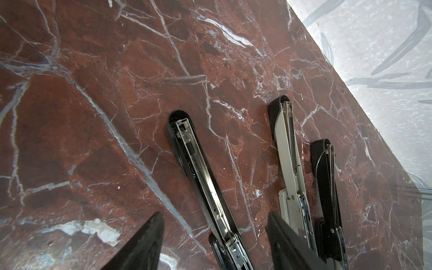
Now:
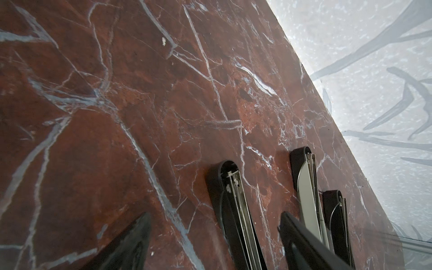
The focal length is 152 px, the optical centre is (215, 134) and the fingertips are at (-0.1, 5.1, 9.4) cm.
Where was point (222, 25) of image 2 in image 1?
out of view
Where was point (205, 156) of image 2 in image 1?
[165, 110]
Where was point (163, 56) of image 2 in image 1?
[110, 18]
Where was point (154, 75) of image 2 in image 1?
[103, 38]
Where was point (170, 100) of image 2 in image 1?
[123, 60]
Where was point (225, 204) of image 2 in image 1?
[180, 148]
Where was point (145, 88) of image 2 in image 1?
[95, 51]
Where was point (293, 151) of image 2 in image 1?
[271, 103]
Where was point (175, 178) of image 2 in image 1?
[135, 130]
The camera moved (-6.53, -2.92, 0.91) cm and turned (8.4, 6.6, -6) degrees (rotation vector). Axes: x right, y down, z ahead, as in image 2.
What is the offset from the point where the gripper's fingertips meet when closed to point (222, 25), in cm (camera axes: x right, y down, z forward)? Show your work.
Match in image 1: out of view, so can't triangulate
Depth ~ 22.2 cm
Right of the camera ~ 1.0 cm
Down from the camera ~ -14.9 cm
Offset = (right, down, depth) - fingertips = (1.0, -14.9, 22.2) - (-0.1, 5.1, 9.4) = (1.1, -20.0, 12.8) cm
Between the fingers? no
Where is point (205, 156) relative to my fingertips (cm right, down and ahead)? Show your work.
Match in image 1: (165, 110)
Lens distortion: small
Corrected for the turn = (165, 110) rotated by (-8.4, -6.6, 6) degrees = (147, 126)
Parallax in x = 147 - 205 = -58 px
Pixels from centre = 147 - 215 = -68 px
Depth = (focal length * move right - pixels from centre * move ahead) / parallax = (152 * (-6.53) - (-68) * 0.91) / (-58) = (-992.56 - (-61.88)) / (-58) = -930.68 / (-58) = 16.0 cm
Right of the camera = (x - centre x) * depth / focal length = (205 - 215) * 16.0 / 152 = -1.1 cm
Down from the camera = (y - centre y) * depth / focal length = (156 - 134) * 16.0 / 152 = 2.3 cm
Offset = (right, down, depth) - fingertips = (-1.1, 2.3, 16.0) - (-0.1, 5.1, 9.4) = (-1.0, -2.8, 6.6) cm
Between the fingers? no
